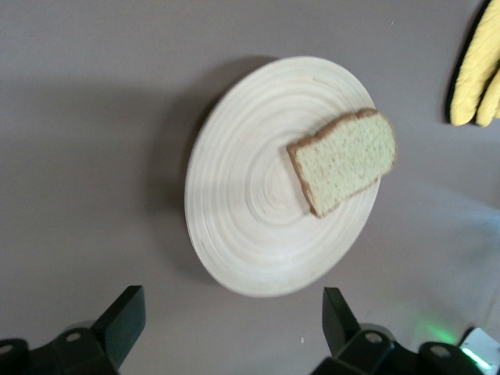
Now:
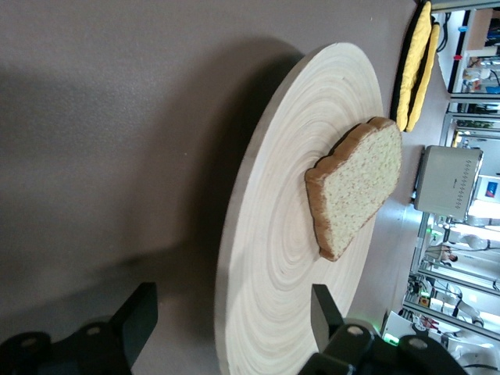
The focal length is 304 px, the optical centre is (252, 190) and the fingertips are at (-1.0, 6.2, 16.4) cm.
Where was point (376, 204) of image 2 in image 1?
[366, 180]
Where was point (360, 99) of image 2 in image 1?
[343, 94]
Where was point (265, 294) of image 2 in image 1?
[244, 221]
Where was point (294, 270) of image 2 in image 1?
[278, 214]
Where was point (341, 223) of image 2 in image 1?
[322, 188]
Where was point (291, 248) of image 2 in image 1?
[275, 198]
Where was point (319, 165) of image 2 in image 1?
[299, 141]
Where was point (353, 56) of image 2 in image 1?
[317, 65]
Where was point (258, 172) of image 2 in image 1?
[223, 136]
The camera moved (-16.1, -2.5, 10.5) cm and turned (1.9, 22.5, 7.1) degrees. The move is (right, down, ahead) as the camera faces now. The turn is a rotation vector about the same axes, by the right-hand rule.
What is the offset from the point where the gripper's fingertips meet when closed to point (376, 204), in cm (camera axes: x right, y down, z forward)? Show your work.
In image 1: (366, 180)
Lens distortion: small
Without the rotation = (366, 180) rotated by (-1.9, -22.5, -7.1) degrees = (241, 185)
Disparity in x = 241 - 376 = -135 px
Pixels from centre = 241 - 252 = -11 px
Depth = (focal length × move right - pixels from centre × move ahead) / disparity = (304 × (-16.1) - (-11) × 10.5) / (-135) = (-4894.4 - (-115.5)) / (-135) = -4778.9 / (-135) = 35.4 cm
Right of the camera = (x - centre x) × depth / focal length = (376 - 252) × 35.4 / 304 = 14.4 cm
Down from the camera = (y - centre y) × depth / focal length = (204 - 190) × 35.4 / 304 = 1.6 cm
Offset = (right, down, depth) - fingertips = (14.4, 1.6, 35.4) - (-1.0, 6.2, 16.4) = (15.4, -4.6, 19.0) cm
Would closing now pinch that exact spot? no
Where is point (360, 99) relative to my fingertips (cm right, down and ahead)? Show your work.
In image 1: (343, 94)
Lens distortion: small
Without the rotation = (343, 94) rotated by (-1.9, -22.5, -7.1) degrees = (210, 105)
Disparity in x = 210 - 360 = -150 px
Pixels from centre = 210 - 252 = -42 px
Depth = (focal length × move right - pixels from centre × move ahead) / disparity = (304 × (-16.1) - (-42) × 10.5) / (-150) = (-4894.4 - (-441)) / (-150) = -4453.4 / (-150) = 29.7 cm
Right of the camera = (x - centre x) × depth / focal length = (360 - 252) × 29.7 / 304 = 10.6 cm
Down from the camera = (y - centre y) × depth / focal length = (99 - 190) × 29.7 / 304 = -8.9 cm
Offset = (right, down, depth) - fingertips = (10.6, -8.9, 29.7) - (-1.0, 6.2, 16.4) = (11.6, -15.1, 13.3) cm
Would closing now pinch that exact spot? no
